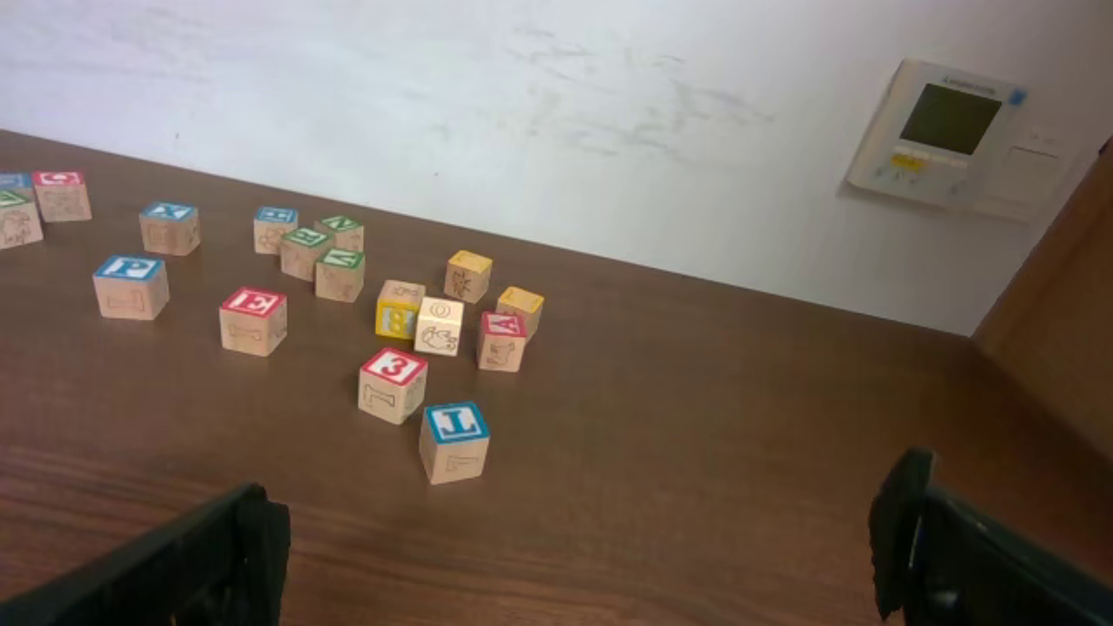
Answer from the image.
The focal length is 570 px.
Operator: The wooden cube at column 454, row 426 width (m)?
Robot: 0.041 meters
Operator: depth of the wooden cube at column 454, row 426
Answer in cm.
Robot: 30.7 centimeters
